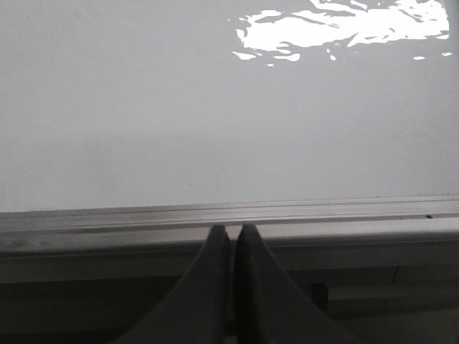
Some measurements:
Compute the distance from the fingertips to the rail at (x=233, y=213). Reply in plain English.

Distance from the fingertips to the rail at (x=233, y=213): 6.7 centimeters.

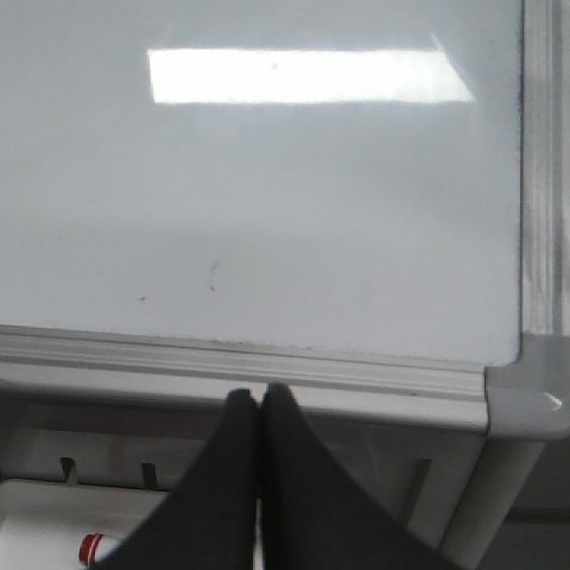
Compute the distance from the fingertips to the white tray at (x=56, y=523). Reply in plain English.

Distance from the fingertips to the white tray at (x=56, y=523): 23.6 centimeters.

